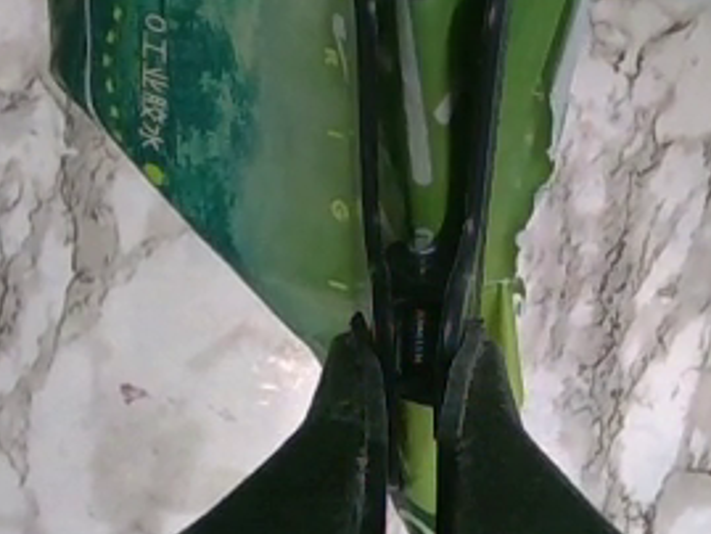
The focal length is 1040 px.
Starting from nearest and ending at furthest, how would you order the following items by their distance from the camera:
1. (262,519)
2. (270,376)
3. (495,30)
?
1. (262,519)
2. (495,30)
3. (270,376)

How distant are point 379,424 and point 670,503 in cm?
30.7

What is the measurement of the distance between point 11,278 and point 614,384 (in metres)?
0.204

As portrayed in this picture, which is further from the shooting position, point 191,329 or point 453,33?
point 191,329

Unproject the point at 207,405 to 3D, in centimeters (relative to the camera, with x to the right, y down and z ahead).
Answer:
(-4.8, 4.6, 35.4)

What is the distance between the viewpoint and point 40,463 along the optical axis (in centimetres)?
35.6

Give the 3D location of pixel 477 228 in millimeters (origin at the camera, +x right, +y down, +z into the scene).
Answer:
(17, -5, 140)

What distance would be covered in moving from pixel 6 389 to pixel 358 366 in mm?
241

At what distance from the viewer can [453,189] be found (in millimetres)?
141

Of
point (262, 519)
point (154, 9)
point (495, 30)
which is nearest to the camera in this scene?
point (262, 519)

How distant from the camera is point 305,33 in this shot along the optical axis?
0.557ft

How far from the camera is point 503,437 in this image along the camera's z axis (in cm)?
10.5

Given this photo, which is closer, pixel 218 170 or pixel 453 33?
pixel 453 33

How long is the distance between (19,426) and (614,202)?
0.208 m

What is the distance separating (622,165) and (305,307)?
0.576 feet

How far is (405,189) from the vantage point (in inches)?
5.63

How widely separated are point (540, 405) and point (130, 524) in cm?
14.6

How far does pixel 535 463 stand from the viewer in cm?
9.7

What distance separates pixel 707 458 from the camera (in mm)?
380

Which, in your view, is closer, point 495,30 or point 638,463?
point 495,30

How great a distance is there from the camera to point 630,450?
14.80 inches

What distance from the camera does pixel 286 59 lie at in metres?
0.174

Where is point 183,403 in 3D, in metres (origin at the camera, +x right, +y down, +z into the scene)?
(-0.056, 0.045, 0.352)
